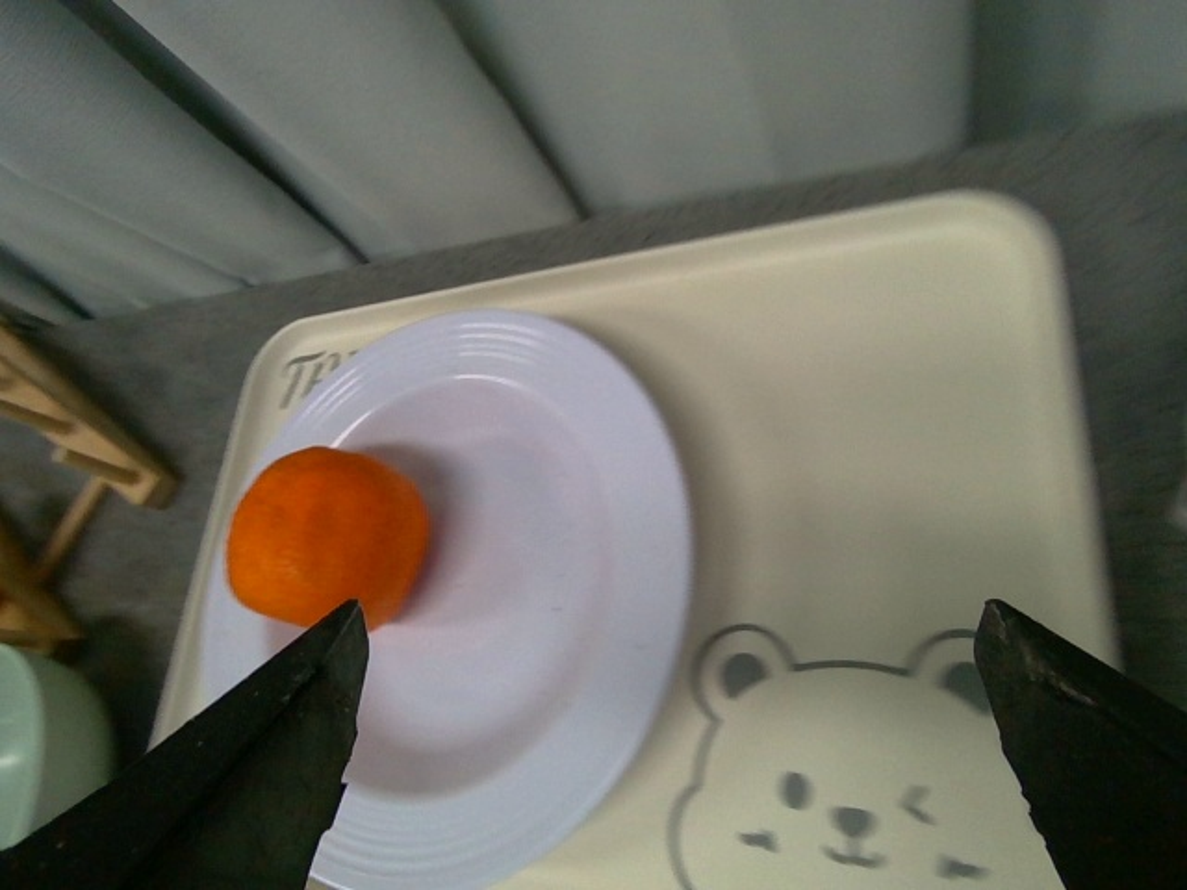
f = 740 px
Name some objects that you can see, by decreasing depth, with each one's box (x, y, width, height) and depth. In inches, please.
1. wooden rack: [0, 324, 176, 329]; 16.9 in
2. gray curtain: [0, 0, 1187, 323]; 12.9 in
3. light green cup: [0, 645, 113, 204]; 12.5 in
4. white plate: [200, 310, 490, 580]; 11.0 in
5. orange fruit: [226, 447, 204, 183]; 10.5 in
6. cream bear tray: [154, 193, 961, 697]; 10.2 in

